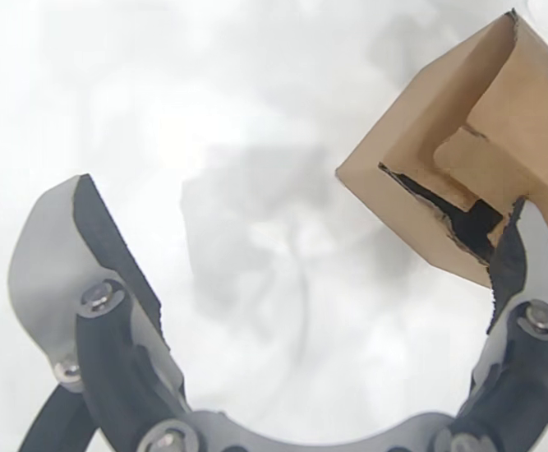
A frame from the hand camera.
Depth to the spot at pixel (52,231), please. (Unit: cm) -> I'd say 8.3cm.
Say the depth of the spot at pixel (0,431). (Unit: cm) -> About 21.7cm.
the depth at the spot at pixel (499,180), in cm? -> Estimated at 10.8cm.
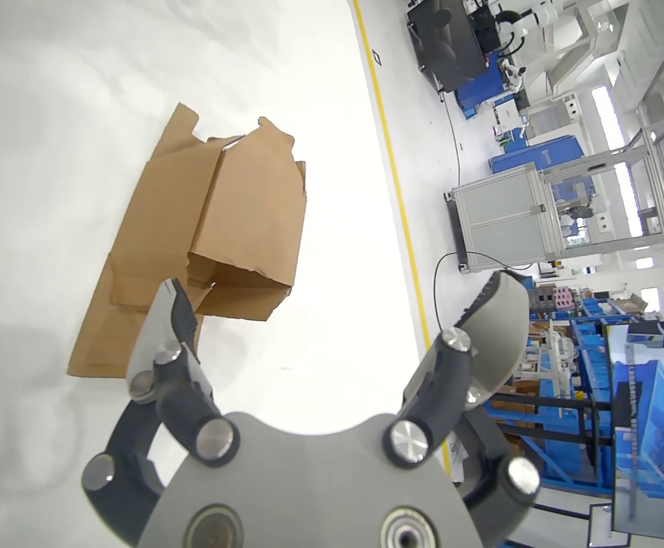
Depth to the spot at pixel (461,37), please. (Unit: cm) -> I'd say 278.2cm.
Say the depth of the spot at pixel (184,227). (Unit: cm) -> About 16.7cm.
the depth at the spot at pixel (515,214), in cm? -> Estimated at 266.7cm.
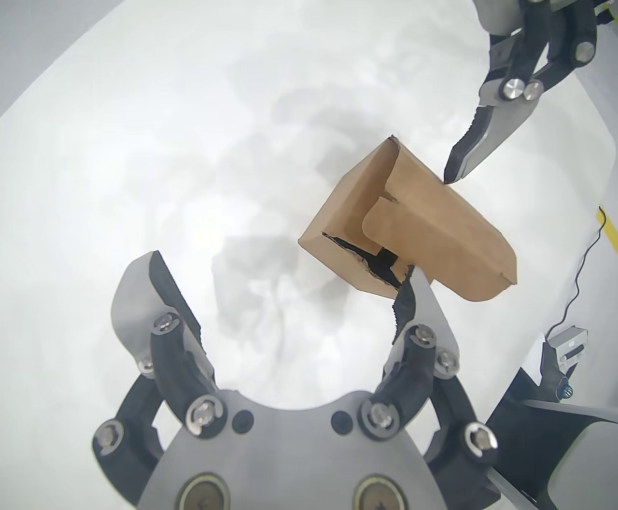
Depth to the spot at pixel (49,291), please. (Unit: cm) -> I'd say 17.6cm.
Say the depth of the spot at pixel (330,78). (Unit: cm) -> About 22.3cm.
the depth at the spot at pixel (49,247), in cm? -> Estimated at 17.6cm.
